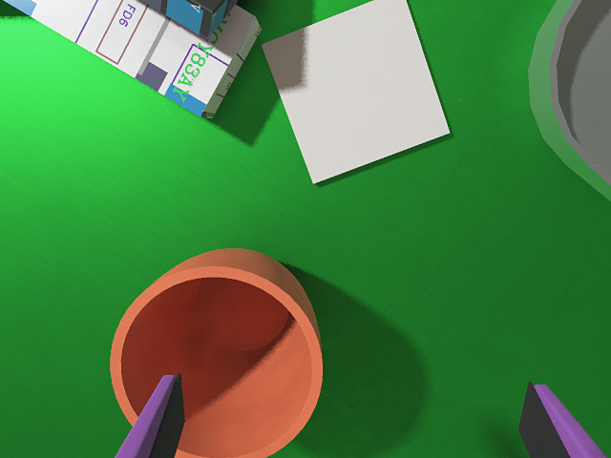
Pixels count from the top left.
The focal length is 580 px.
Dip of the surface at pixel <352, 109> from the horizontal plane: 0°
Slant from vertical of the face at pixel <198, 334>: 19°
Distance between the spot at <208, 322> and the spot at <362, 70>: 15.4 centimetres
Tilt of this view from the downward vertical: 9°
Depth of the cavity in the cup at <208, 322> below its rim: 8.4 centimetres
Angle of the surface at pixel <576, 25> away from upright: 90°
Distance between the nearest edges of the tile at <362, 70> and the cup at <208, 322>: 4.4 centimetres
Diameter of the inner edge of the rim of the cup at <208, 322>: 7.5 centimetres
